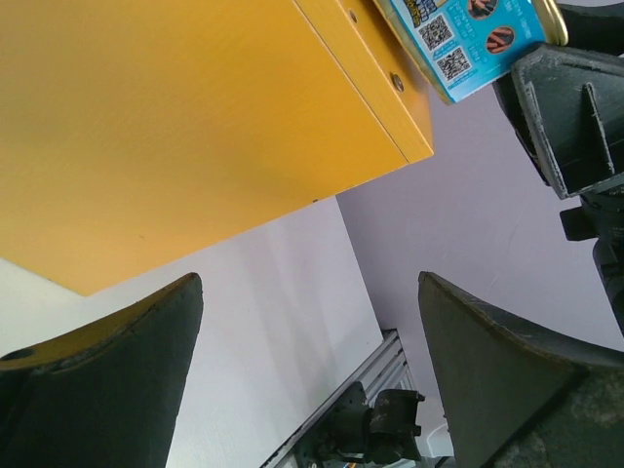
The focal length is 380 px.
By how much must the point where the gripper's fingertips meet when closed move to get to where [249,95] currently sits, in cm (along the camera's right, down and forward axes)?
(-2.6, -7.8, 1.1)

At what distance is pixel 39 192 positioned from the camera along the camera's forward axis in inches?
9.37

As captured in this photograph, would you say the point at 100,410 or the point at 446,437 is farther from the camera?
the point at 446,437

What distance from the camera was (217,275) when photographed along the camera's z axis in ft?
1.640

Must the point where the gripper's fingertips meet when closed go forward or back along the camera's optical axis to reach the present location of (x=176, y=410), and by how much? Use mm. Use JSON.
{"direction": "back", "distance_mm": 27}

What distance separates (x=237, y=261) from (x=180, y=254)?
26.2 centimetres

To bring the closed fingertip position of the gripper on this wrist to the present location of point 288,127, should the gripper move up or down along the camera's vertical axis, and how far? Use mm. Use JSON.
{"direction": "up", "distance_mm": 67}

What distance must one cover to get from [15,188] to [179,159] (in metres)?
0.126

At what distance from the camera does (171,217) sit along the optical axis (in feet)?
0.789

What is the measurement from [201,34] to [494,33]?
4.58 inches

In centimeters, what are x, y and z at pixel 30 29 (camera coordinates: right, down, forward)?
(-11.4, -8.2, 15.0)

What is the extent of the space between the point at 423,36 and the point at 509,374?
0.448ft

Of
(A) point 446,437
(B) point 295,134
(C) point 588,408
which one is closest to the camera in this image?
(C) point 588,408

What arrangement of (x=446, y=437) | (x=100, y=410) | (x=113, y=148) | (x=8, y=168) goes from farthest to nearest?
(x=446, y=437), (x=8, y=168), (x=113, y=148), (x=100, y=410)

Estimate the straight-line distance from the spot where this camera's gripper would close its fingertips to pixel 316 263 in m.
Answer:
0.541

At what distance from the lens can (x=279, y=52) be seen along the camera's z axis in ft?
0.472

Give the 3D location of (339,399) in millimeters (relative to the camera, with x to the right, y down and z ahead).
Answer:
(40, 267, 615)

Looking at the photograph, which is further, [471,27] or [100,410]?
[471,27]

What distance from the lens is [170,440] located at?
0.118 metres

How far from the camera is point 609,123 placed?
0.558ft

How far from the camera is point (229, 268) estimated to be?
519mm

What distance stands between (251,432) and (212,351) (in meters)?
0.115

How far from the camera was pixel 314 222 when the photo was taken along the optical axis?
722mm

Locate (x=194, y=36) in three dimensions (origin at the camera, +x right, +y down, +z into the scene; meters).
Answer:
(-0.046, -0.075, 0.143)

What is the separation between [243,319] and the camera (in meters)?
0.512

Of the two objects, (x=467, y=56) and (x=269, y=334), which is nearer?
(x=467, y=56)

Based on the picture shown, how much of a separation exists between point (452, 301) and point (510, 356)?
0.111 ft
